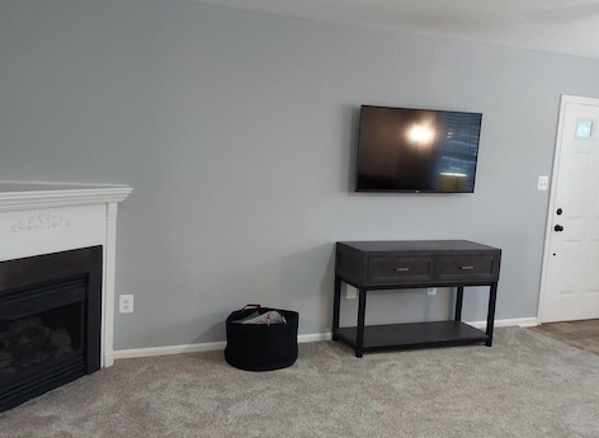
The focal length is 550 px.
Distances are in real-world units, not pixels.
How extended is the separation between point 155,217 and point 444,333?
7.41ft

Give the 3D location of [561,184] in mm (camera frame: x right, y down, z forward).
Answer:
(2245, -293, 4631)

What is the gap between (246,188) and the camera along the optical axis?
371cm

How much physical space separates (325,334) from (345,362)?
0.46m

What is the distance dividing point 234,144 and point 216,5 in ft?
2.87

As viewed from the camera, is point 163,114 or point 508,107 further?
point 508,107

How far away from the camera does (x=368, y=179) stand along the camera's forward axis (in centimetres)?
392

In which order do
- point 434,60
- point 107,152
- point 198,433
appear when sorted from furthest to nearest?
1. point 434,60
2. point 107,152
3. point 198,433

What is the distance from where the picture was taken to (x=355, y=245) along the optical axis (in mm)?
3840

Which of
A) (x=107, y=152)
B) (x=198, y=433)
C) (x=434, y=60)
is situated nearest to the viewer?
(x=198, y=433)

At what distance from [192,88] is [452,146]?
1959mm

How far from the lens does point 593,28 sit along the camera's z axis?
3.58 m

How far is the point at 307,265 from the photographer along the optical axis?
3.95 metres

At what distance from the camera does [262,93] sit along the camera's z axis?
12.1 feet

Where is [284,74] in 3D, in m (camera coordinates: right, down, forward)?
(-0.10, -0.98, 3.72)

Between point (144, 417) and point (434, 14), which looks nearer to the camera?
point (144, 417)

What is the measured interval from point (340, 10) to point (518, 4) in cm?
106

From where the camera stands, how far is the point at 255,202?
3746mm

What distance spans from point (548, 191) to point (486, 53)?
129 cm

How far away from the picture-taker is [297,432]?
8.83 feet

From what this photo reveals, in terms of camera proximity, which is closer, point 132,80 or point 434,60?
point 132,80

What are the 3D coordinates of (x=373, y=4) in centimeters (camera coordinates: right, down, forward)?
(45, -130, 330)

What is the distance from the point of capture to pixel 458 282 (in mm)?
3906
